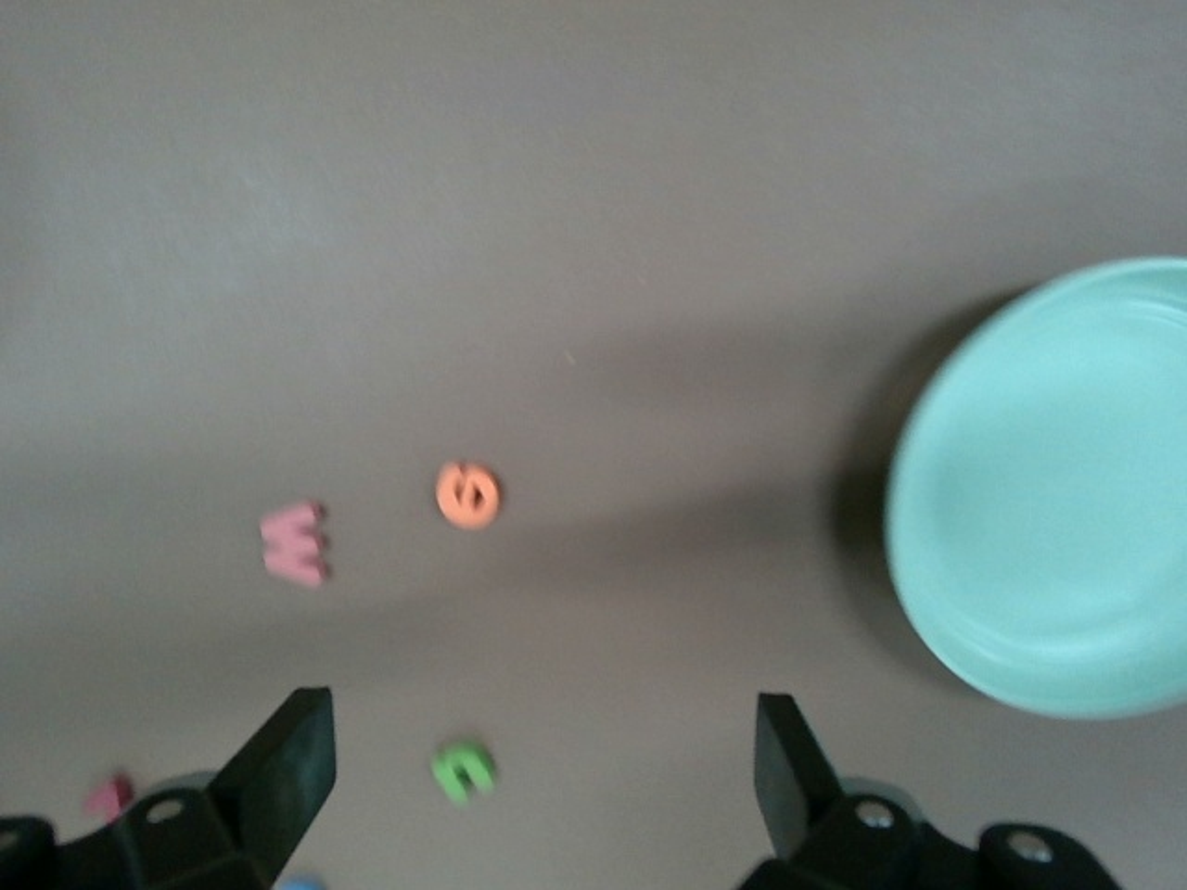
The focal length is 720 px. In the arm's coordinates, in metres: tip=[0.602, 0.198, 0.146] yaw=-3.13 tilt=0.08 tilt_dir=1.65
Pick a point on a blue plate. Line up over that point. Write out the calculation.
Blue plate: at (1035, 499)
Where the gripper would land: (568, 512)
Gap right in the picture ≈ 0.207 m
Gap up in the picture ≈ 0.004 m
Picture right, in the arm's axes = (cos(yaw), sin(yaw)) = (cos(-3.13), sin(-3.13)) = (-1.000, -0.012)
Picture up, in the arm's axes = (-sin(yaw), cos(yaw)) = (0.012, -1.000)
Move = gap right * picture right + gap up * picture up = 0.207 * (-1.000, -0.012) + 0.004 * (0.012, -1.000) = (-0.207, -0.006) m
New position = tip + move = (0.602, 0.198) + (-0.207, -0.006) = (0.395, 0.192) m
Distance to move = sqrt((-0.207)^2 + (-0.006)^2) = 0.207 m
Lined up before the move (within 0.02 m)? 0.207 >= 0.02, so no
